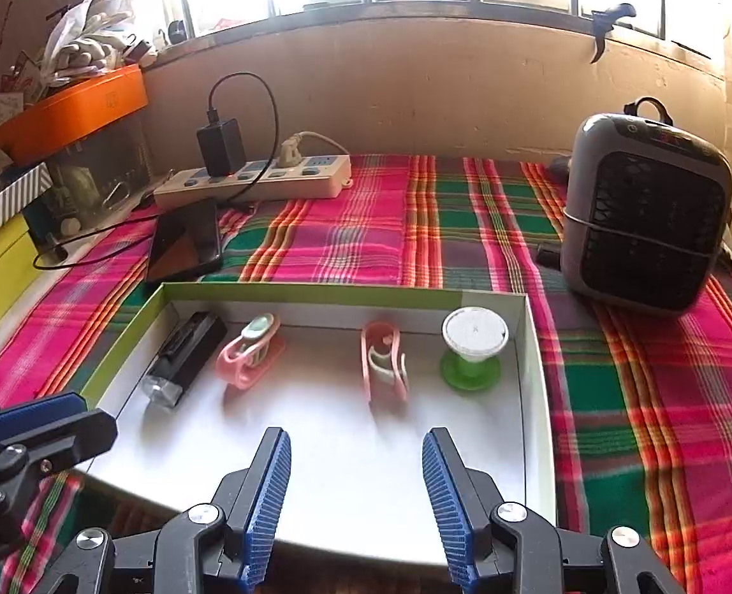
So how far away from us is the spot at pixel column 65, row 515 in this picture? [inches] Tell me briefly. -> Roughly 5.9 inches.
Is the spot at pixel column 109, row 232 nearer to the point the photo was taken from than the spot at pixel column 444, row 405? Answer yes or no. -> no
Depth-wise, which is further back, the spot at pixel column 300, row 289 or the spot at pixel column 34, row 262? Tell me briefly. -> The spot at pixel column 34, row 262 is farther.
From where the camera sits, does the spot at pixel column 555, row 364 lie nearer than the spot at pixel column 318, row 41? Answer yes or no. -> yes
Can you measure the spot at pixel column 34, row 262 to the spot at pixel column 300, row 289? [inches] Tell me briefly. -> Close to 15.9 inches.
If you stretched a string from the spot at pixel column 318, row 41 straight to the spot at pixel column 109, row 232, how long would it be? [inches] Tell me briefly. -> 15.2 inches or so.
Between the spot at pixel column 65, row 515 and the spot at pixel column 444, row 405, how far is it? [inches] Tell me briefly. -> 9.0 inches or so.
